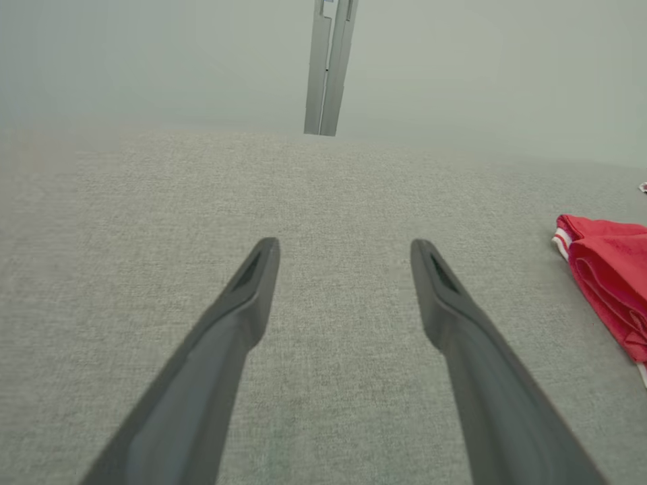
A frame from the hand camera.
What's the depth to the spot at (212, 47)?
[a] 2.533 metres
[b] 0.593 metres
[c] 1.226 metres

[b]

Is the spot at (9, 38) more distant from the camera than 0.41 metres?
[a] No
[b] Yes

[b]

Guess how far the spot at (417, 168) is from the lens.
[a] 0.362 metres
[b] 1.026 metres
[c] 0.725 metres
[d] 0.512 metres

[a]

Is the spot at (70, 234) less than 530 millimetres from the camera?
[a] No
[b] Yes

[b]

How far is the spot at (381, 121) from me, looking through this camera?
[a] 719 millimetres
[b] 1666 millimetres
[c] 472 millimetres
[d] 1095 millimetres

[a]

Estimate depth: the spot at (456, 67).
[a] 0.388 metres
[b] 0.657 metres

[b]

